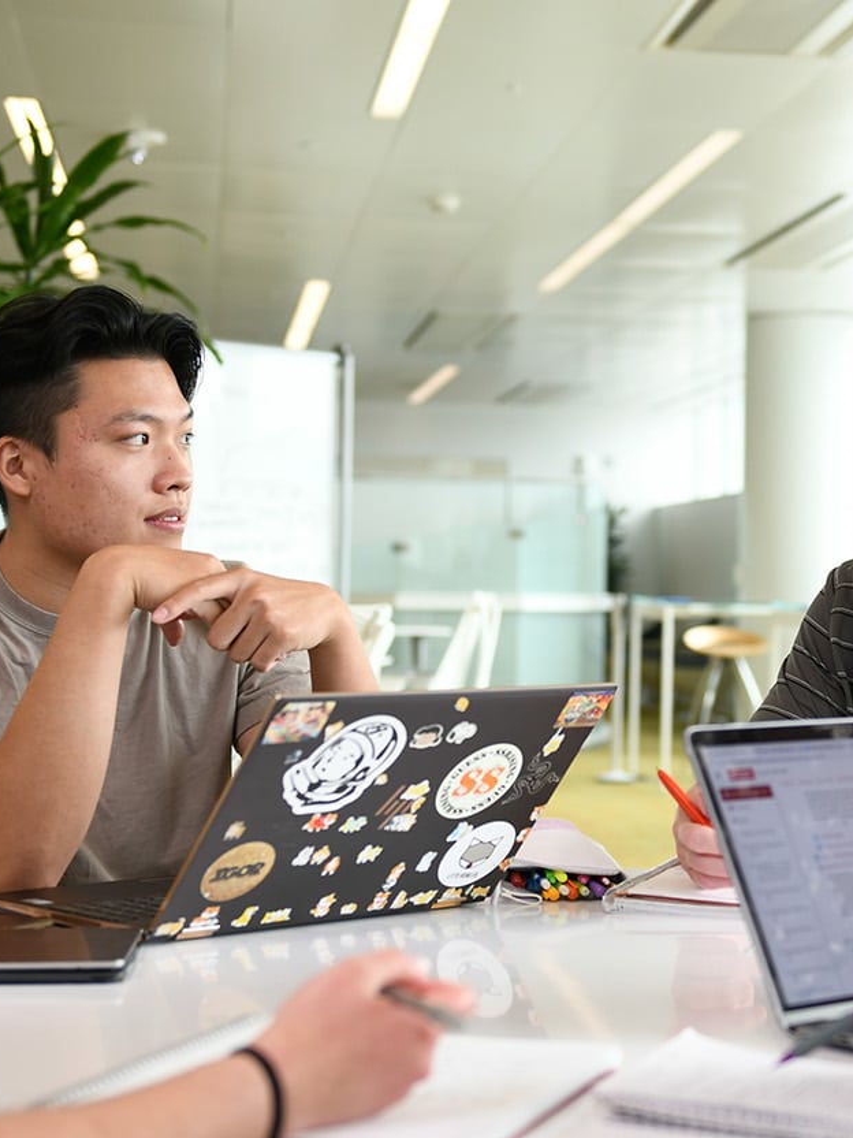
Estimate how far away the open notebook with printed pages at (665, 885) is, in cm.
139.9
